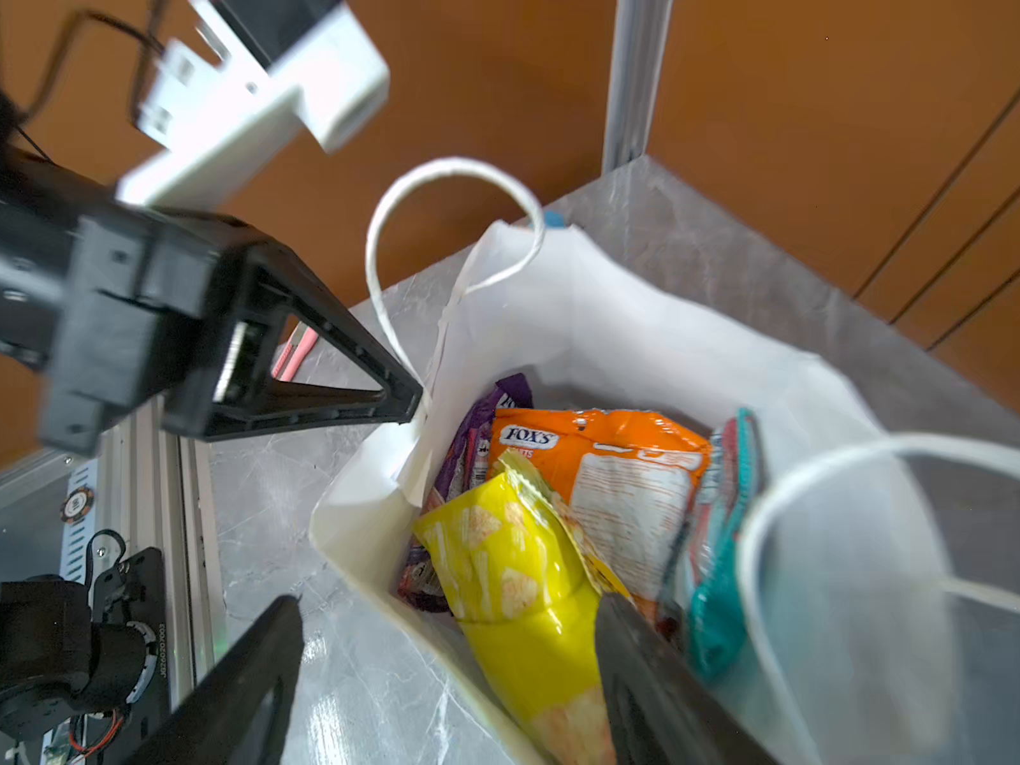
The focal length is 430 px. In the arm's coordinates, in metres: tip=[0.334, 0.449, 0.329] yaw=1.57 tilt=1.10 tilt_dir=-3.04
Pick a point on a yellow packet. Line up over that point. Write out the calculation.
Yellow packet: pixel (527, 580)
Spot straight below the gripper: (496, 658)
Gap right in the picture ≈ 0.018 m
Gap up in the picture ≈ 0.026 m
Picture right, in the arm's axes = (cos(yaw), sin(yaw)) = (cos(1.57), sin(1.57)) = (0.001, 1.000)
Picture up, in the arm's axes = (-sin(yaw), cos(yaw)) = (-1.000, 0.001)
Move = gap right × picture right + gap up × picture up = 0.018 × (0.001, 1.000) + 0.026 × (-1.000, 0.001) = (-0.026, 0.018) m
Goal = tip + move = (0.334, 0.449) + (-0.026, 0.018) = (0.308, 0.467) m
Length of the move = √((-0.026)² + 0.018²) = 0.032 m
Lined up already (within 0.02 m)? 0.032 ≥ 0.02, so no
